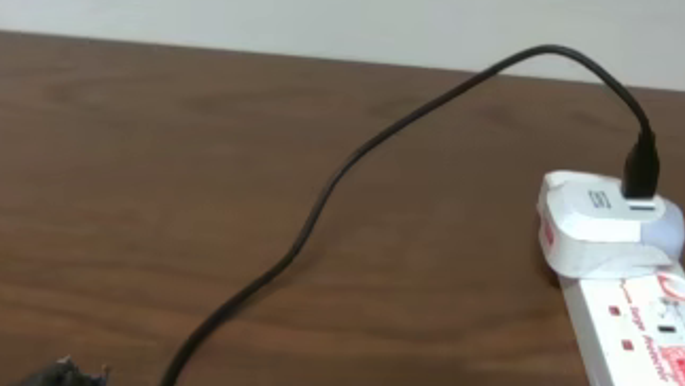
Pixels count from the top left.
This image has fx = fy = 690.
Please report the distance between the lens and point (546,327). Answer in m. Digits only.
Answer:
0.338
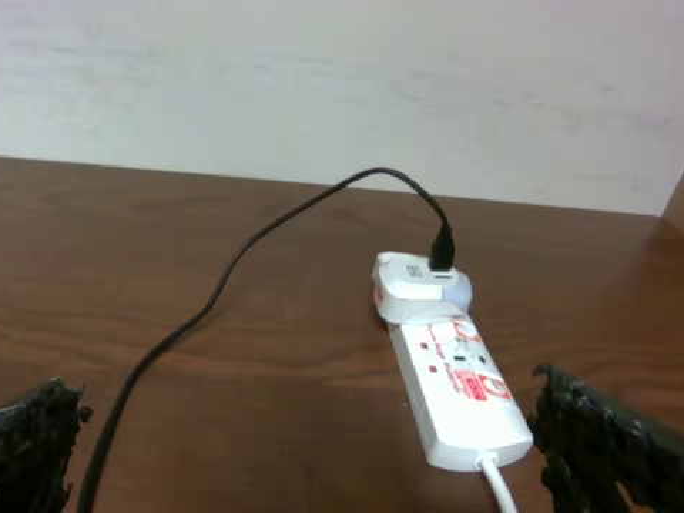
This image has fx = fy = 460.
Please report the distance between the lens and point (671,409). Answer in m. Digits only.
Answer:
0.364
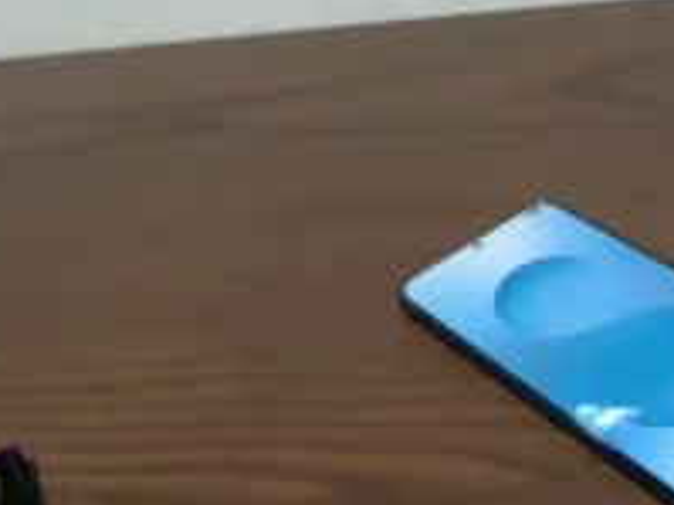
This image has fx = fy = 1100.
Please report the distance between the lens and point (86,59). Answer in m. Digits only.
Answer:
0.673
